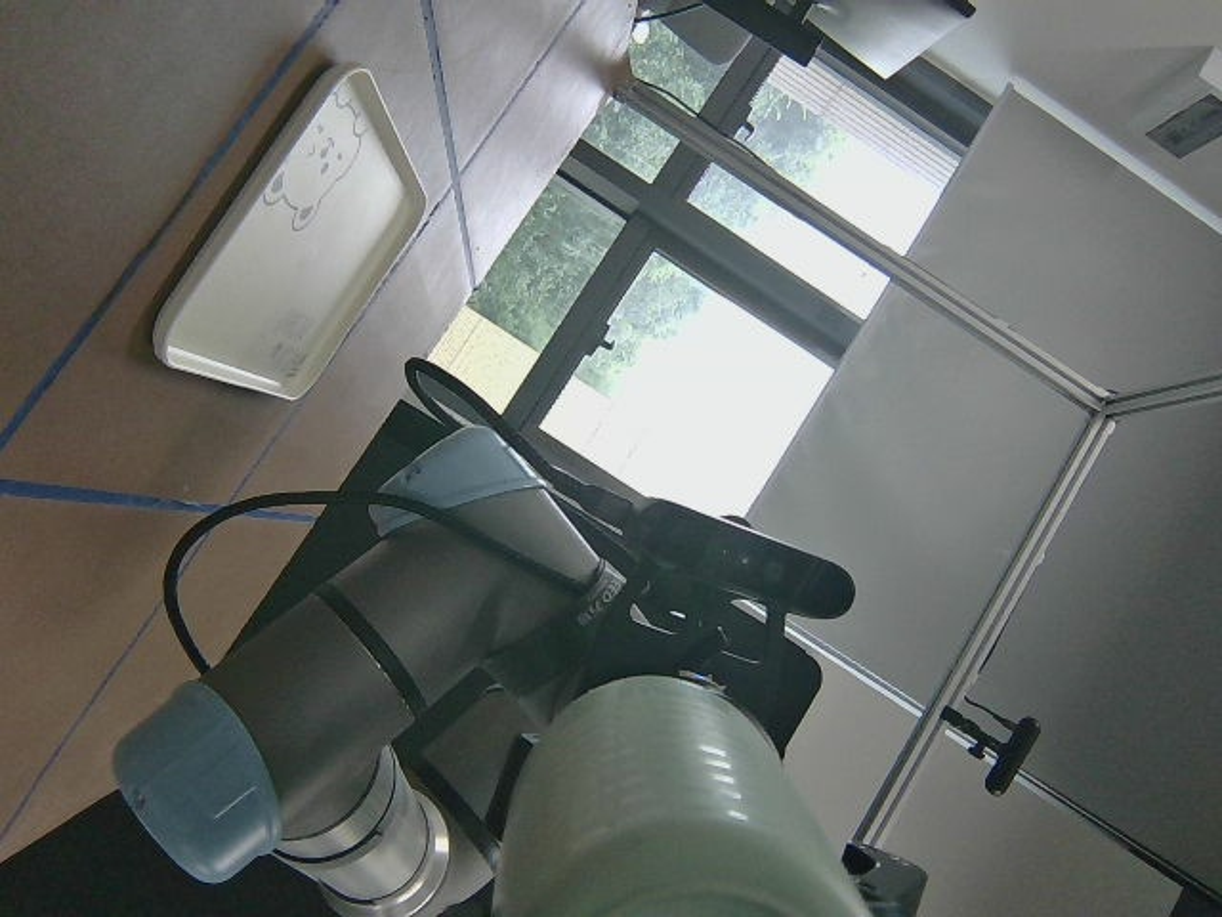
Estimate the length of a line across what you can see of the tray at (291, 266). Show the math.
Real size ≈ 22.4 cm
Edges: (216, 377), (391, 119)
Size in the image = √((391 − 216)² + (377 − 119)²) = 312 px
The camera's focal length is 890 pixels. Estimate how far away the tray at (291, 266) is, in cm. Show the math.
Depth = focal length × real size / size in the image = 890 × 22.4 / 312 = 63.9 cm
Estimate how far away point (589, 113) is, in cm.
131.9
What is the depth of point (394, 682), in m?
0.402
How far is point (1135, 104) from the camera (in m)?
2.488
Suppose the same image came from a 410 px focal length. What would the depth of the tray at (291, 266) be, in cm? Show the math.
Depth = focal length × real size / size in the image = 410 × 22.4 / 312 = 29.4 cm
